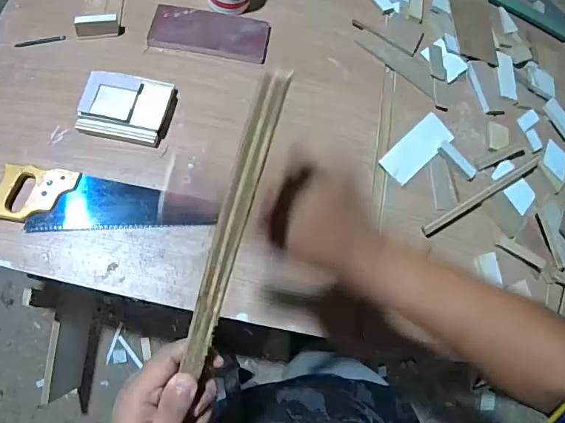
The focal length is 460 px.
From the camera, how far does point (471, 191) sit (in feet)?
2.70

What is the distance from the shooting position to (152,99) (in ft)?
2.34

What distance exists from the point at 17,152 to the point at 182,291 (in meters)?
0.38

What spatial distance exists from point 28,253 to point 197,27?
49.8 centimetres

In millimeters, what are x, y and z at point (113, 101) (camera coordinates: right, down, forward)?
(-271, -186, 698)

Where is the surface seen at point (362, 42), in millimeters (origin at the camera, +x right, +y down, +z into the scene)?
(164, -342, 866)

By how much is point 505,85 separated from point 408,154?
331 mm

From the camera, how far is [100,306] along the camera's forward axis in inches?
52.07

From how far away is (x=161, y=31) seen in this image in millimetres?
779

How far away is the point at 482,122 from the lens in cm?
87.0

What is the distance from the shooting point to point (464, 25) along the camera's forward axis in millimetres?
920

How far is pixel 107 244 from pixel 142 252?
59 mm

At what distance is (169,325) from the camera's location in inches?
52.15

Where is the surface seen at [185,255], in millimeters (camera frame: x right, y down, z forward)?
(-151, 68, 700)

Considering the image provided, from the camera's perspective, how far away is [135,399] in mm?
291

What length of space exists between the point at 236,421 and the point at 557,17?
126.2cm

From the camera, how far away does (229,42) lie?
2.594 feet
